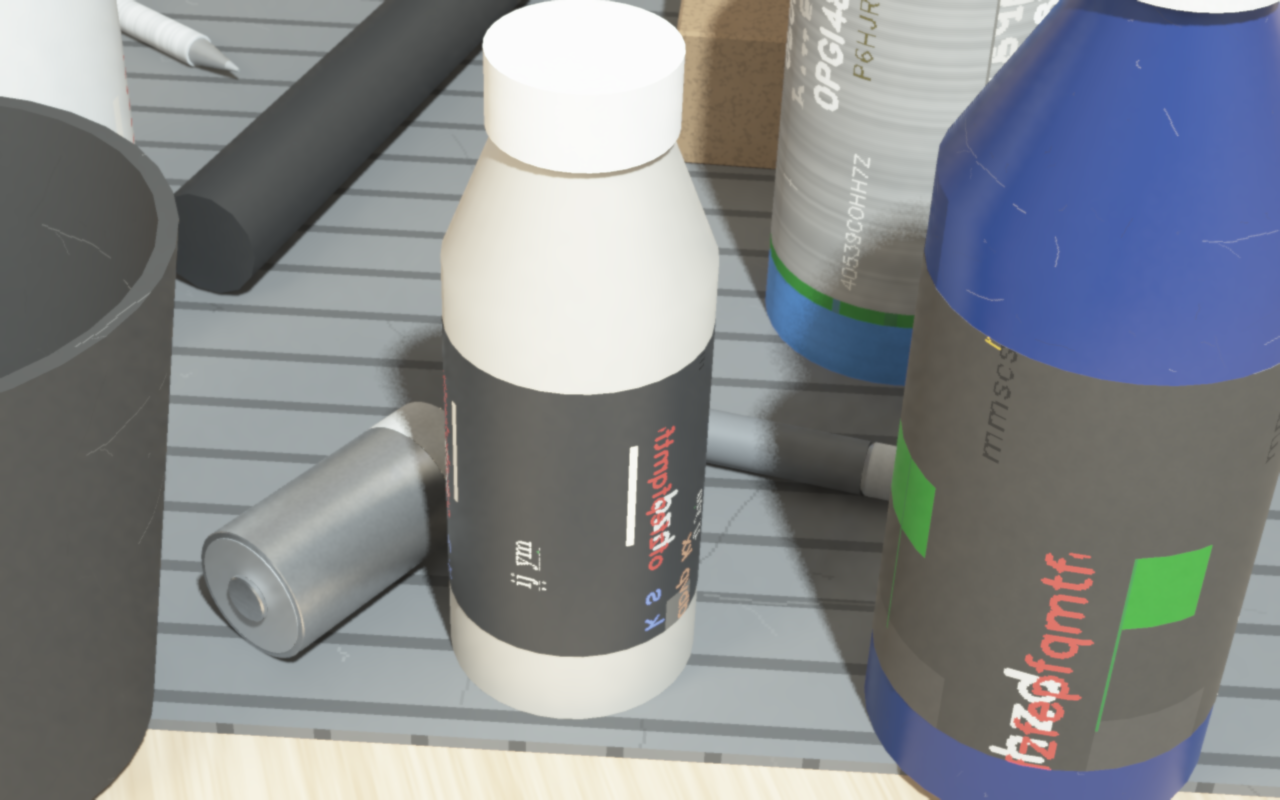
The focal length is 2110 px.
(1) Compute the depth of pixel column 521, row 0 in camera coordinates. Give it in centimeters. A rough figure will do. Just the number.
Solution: 59
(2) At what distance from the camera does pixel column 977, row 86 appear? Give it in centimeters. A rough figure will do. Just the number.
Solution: 41
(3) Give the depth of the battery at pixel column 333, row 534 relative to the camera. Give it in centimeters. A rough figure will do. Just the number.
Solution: 37
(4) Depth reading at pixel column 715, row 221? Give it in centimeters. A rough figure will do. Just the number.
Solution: 50
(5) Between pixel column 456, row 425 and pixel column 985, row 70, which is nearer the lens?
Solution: pixel column 456, row 425
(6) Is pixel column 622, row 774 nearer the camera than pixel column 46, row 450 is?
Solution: No
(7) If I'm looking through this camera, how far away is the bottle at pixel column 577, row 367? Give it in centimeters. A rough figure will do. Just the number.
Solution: 32
